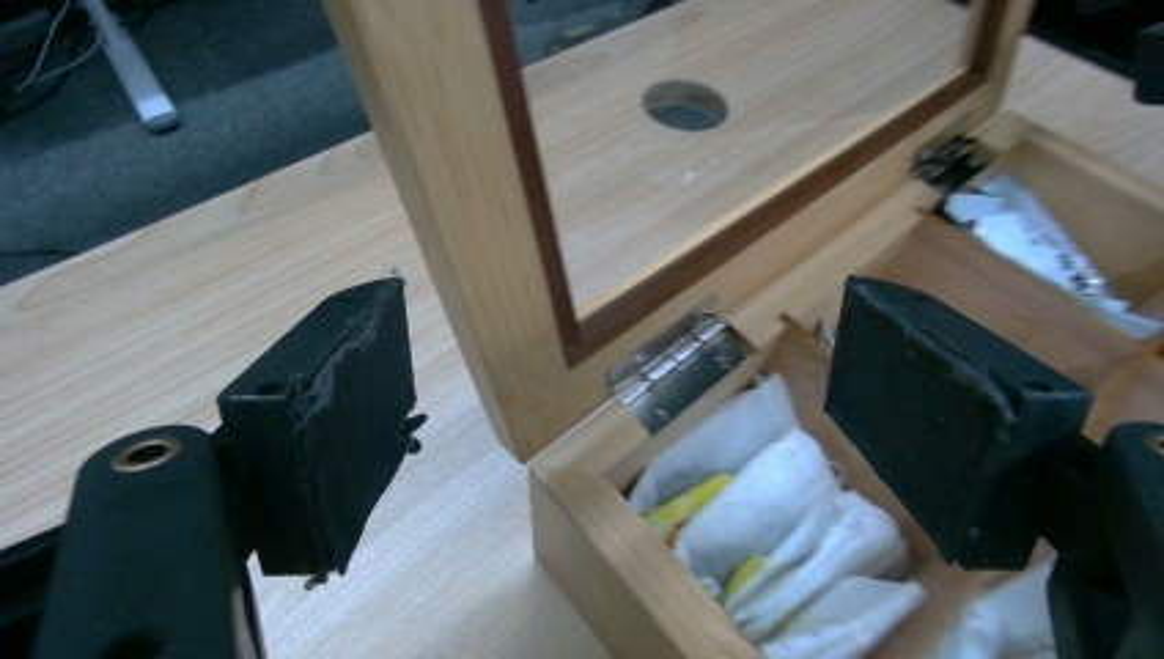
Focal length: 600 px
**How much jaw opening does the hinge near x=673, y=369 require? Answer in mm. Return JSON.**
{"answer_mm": 17}

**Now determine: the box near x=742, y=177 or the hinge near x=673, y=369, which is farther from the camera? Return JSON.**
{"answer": "box"}

